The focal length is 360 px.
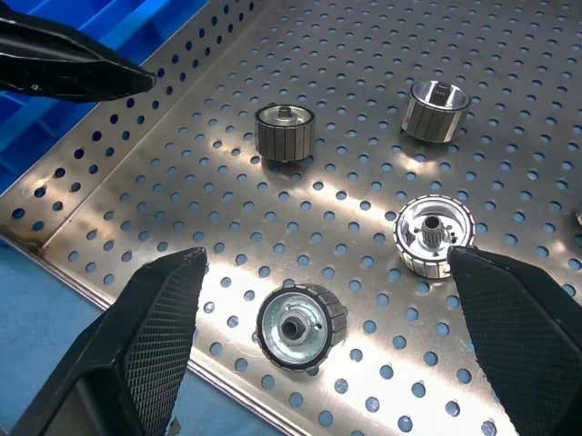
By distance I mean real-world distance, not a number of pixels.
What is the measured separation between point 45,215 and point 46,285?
43mm

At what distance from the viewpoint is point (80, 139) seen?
22.0 cm

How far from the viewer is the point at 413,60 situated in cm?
27.8

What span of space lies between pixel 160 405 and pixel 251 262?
13.9 centimetres

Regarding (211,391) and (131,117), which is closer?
(211,391)

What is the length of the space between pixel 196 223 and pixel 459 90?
0.604 feet

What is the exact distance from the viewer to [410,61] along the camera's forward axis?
0.910 ft

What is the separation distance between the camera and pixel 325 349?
0.160 metres

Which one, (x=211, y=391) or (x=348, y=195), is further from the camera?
(x=348, y=195)

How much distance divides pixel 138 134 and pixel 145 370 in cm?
22.6

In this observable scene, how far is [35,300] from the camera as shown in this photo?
0.675 feet

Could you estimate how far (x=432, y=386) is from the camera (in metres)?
0.169

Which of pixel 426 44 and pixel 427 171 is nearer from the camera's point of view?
pixel 427 171

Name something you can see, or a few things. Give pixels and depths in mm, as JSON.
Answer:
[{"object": "near-rim roller", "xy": [301, 326], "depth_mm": 162}]

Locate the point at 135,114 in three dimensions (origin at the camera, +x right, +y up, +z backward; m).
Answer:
(-0.103, 0.071, -0.247)

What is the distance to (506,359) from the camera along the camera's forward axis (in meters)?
0.076

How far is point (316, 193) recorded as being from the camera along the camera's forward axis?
8.99 inches

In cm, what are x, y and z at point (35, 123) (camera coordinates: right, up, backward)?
(-13.8, 5.2, -19.8)
